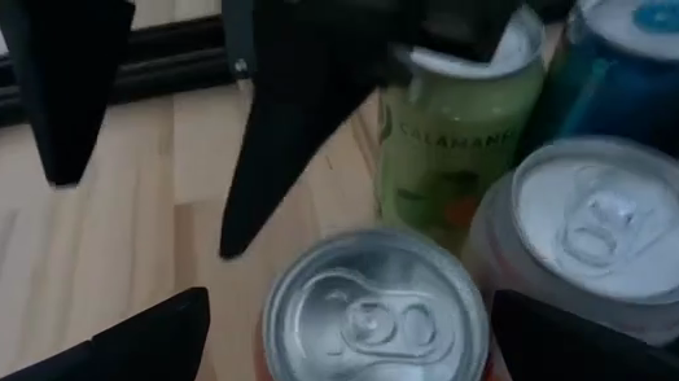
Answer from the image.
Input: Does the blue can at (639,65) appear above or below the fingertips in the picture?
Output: Above.
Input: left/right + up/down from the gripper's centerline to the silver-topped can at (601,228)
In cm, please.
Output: Right: 6.7 centimetres, up: 1.9 centimetres.
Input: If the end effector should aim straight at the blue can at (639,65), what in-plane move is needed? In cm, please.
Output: Right: 9.5 centimetres, up: 6.2 centimetres.
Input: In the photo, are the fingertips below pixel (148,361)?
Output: No.
